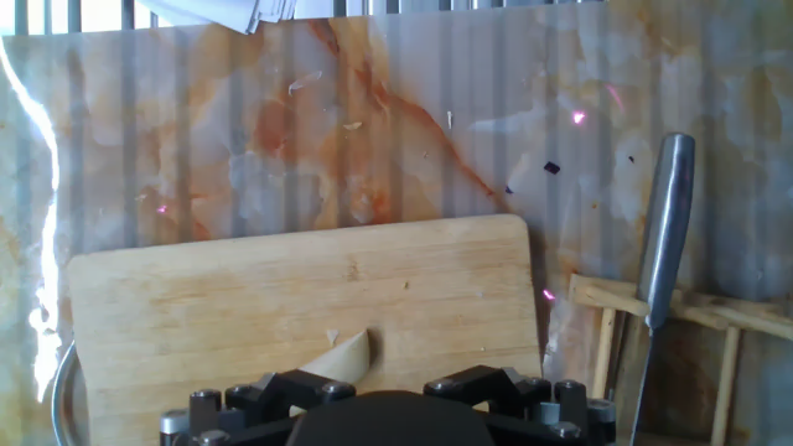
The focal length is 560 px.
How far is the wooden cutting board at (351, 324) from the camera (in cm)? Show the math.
True size ~ 33.2 cm
Edge pixels: (78, 353), (534, 306)
Apparent size = sqrt((534 - 78)**2 + (353 - 306)**2) = 458 px
Depth = focal length * true size / apparent size = 560 * 33.2 / 458 = 40.6 cm
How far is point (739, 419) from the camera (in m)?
0.43
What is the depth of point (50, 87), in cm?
42.1
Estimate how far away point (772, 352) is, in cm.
43.1
